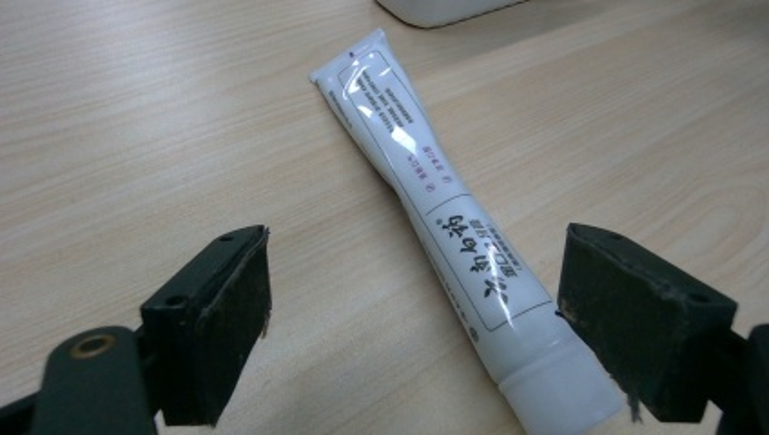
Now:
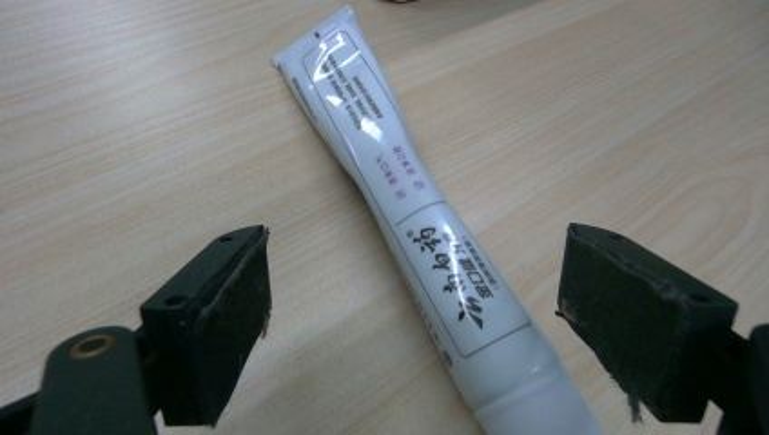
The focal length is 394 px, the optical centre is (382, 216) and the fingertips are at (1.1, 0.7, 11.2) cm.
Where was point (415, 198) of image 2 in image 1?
[444, 190]
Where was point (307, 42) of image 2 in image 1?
[342, 61]
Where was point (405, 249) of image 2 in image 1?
[434, 235]
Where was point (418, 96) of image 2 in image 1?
[442, 110]
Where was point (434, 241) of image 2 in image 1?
[461, 228]
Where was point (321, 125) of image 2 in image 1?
[356, 131]
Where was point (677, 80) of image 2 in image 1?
[689, 98]
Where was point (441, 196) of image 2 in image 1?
[467, 190]
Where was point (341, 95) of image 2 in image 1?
[375, 104]
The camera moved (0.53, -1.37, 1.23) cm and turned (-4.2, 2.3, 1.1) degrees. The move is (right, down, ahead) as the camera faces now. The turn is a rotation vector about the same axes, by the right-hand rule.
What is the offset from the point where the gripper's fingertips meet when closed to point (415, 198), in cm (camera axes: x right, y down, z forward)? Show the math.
Match in image 1: (444, 190)
Lens distortion: small
Without the rotation = (444, 190) rotated by (4.2, -2.3, -1.1) degrees = (428, 160)
Parallax in y = 160 - 198 = -38 px
Pixels from centre = 160 - 216 = -56 px
Depth = (focal length × move down - pixels from centre × move ahead) / parallax = (394 × (-1.37) - (-56) × 1.23) / (-38) = (-539.78 - (-68.88)) / (-38) = -470.9 / (-38) = 12.4 cm
Right of the camera = (x - centre x) × depth / focal length = (415 - 382) × 12.4 / 394 = 1.0 cm
Down from the camera = (y - centre y) × depth / focal length = (198 - 216) × 12.4 / 394 = -0.6 cm
Offset = (right, down, depth) - fingertips = (1.0, -0.6, 12.4) - (1.1, 0.7, 11.2) = (-0.1, -1.3, 1.2) cm
If I closed now, would that point be between the fingertips? maybe
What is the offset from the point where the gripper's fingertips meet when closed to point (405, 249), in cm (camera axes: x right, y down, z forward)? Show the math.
Match in image 1: (434, 235)
Lens distortion: small
Without the rotation = (434, 235) rotated by (4.2, -2.3, -1.1) degrees = (418, 205)
Parallax in y = 205 - 249 = -44 px
Pixels from centre = 205 - 216 = -11 px
Depth = (focal length × move down - pixels from centre × move ahead) / parallax = (394 × (-1.37) - (-11) × 1.23) / (-44) = (-539.78 - (-13.53)) / (-44) = -526.25 / (-44) = 12.0 cm
Right of the camera = (x - centre x) × depth / focal length = (405 - 382) × 12.0 / 394 = 0.7 cm
Down from the camera = (y - centre y) × depth / focal length = (249 - 216) × 12.0 / 394 = 1.0 cm
Offset = (right, down, depth) - fingertips = (0.7, 1.0, 12.0) - (1.1, 0.7, 11.2) = (-0.4, 0.3, 0.8) cm
If I closed now, would that point be between the fingertips? maybe
